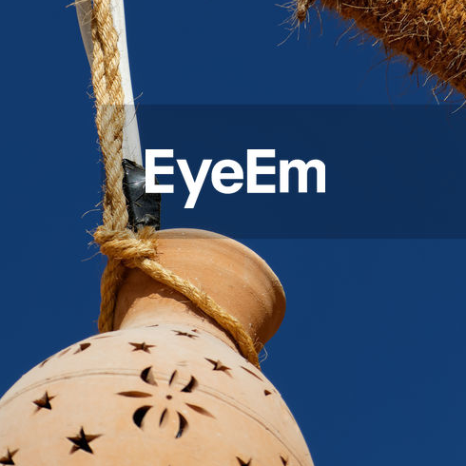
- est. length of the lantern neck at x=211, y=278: 11.5 centimeters
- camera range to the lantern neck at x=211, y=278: 134.7 centimeters
